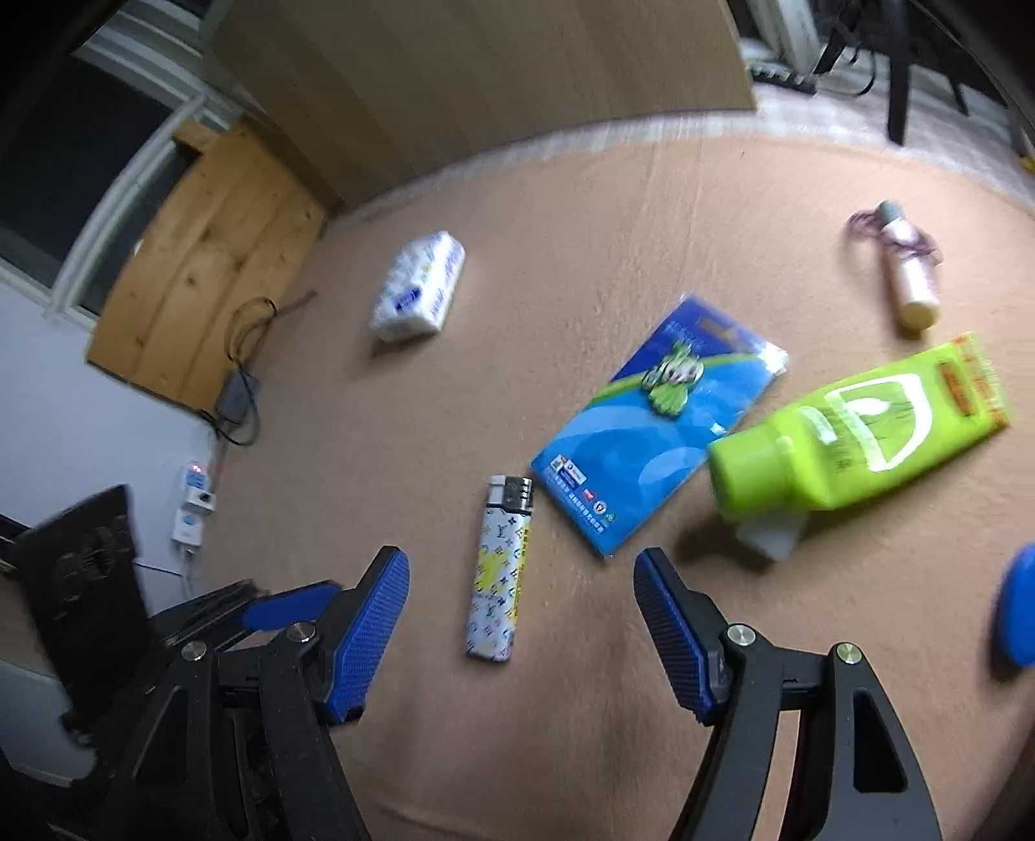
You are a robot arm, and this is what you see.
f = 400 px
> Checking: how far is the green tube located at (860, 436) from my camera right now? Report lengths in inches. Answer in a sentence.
The range from the camera to the green tube located at (860, 436) is 3.5 inches.
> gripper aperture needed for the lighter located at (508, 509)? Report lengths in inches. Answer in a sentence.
The lighter located at (508, 509) measures 0.8 inches across.
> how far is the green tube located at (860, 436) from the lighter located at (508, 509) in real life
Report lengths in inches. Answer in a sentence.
Measured in 3D, the distance from the lighter located at (508, 509) to the green tube located at (860, 436) is 5.7 inches.
